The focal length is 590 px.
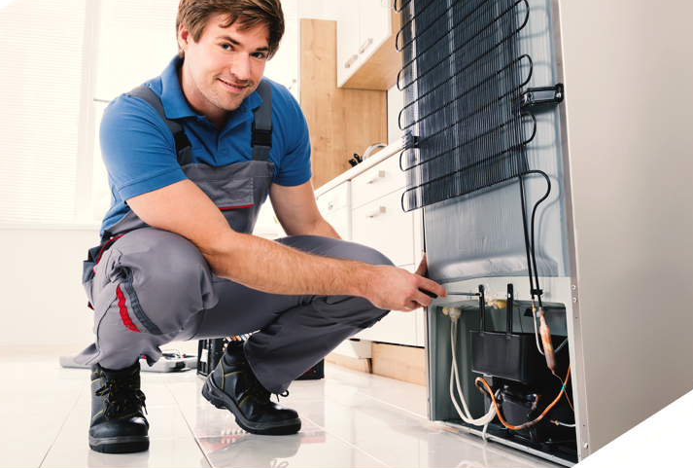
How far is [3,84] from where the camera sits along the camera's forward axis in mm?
4148

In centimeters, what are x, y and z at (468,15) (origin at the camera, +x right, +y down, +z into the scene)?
(26, -46, 123)

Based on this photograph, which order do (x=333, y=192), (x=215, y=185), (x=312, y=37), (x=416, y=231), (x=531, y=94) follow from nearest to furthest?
(x=531, y=94) → (x=215, y=185) → (x=416, y=231) → (x=333, y=192) → (x=312, y=37)

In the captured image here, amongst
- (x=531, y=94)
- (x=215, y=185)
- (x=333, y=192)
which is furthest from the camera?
(x=333, y=192)

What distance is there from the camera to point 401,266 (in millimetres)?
2132

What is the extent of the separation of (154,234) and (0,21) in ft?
13.3

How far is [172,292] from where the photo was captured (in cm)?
111

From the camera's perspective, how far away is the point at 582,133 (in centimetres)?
100

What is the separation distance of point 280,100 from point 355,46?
1836mm

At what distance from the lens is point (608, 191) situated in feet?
3.33

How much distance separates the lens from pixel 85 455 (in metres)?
1.09

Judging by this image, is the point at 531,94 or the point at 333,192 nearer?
the point at 531,94

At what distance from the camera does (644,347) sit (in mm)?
1019

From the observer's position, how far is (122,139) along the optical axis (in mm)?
1171

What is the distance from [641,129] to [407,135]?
58 cm

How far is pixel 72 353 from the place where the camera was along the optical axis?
12.6 ft

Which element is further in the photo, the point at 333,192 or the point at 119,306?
the point at 333,192

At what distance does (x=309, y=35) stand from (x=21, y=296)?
8.46 ft

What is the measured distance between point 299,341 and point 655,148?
2.82 ft

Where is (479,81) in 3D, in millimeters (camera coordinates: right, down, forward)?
(271, -311, 1190)

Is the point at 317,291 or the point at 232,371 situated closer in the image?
the point at 317,291

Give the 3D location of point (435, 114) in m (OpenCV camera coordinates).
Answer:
(0.21, -0.28, 1.37)

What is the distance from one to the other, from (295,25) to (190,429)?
3763 millimetres
